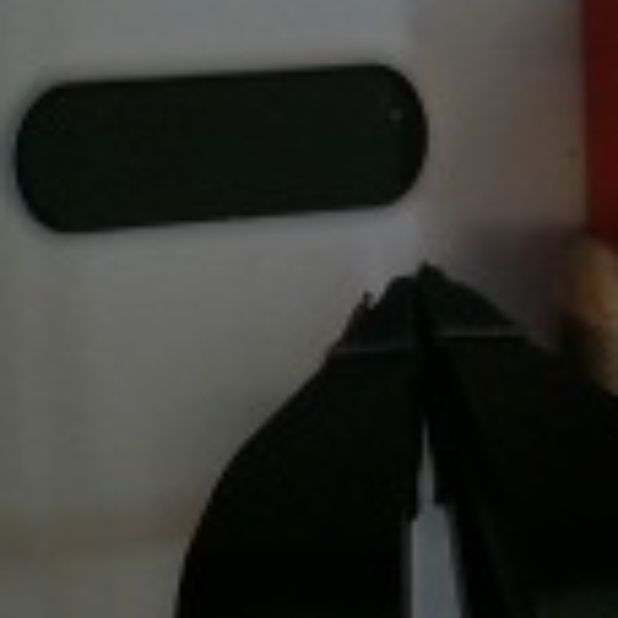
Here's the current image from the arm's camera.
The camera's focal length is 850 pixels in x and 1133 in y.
Give me the depth of pixel (84, 192).
Answer:
160 millimetres
distance camera pixel (512, 262)
Answer:
165 millimetres
How long would a straight line from pixel (539, 105) to pixel (84, 192) be?
Answer:
89 millimetres
